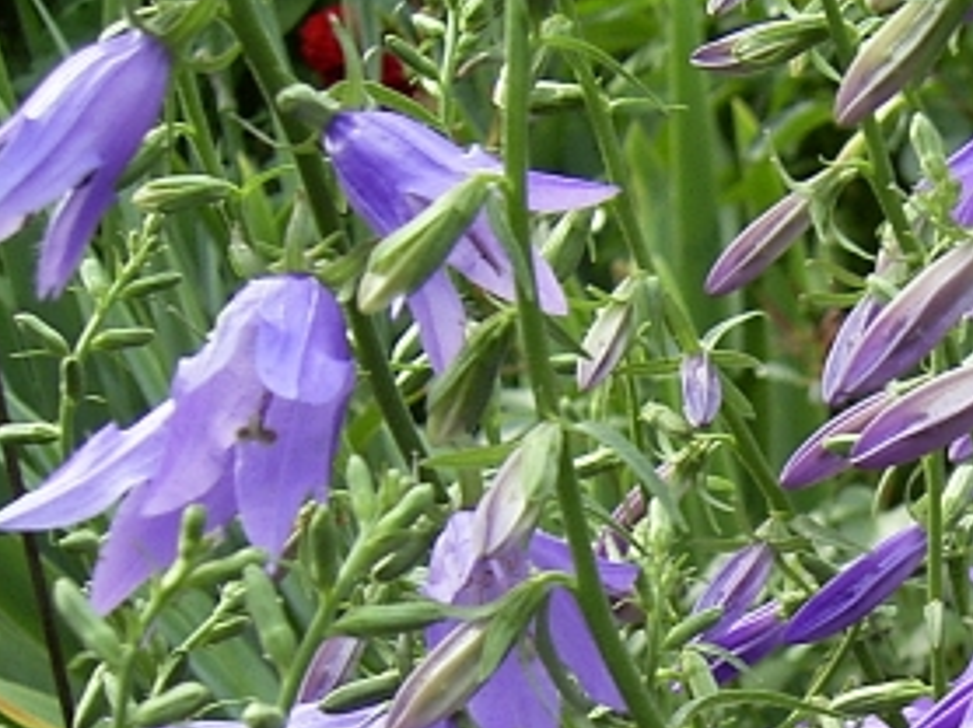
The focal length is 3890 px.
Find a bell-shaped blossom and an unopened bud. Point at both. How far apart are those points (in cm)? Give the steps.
Bell-shaped blossom: at (211, 439), depth ≈ 42.5 cm
Unopened bud: at (421, 243), depth ≈ 40.2 cm
Gap across the image ≈ 3.2 cm
Depth gap = 42.5 - 40.2 = 2.3 cm
Straight-line distance = √(gap across the image² + depth gap²) = √(3.2² + 2.3²) = 3.9 cm
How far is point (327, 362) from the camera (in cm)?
42.2
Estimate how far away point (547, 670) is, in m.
0.43
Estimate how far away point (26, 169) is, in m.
0.42
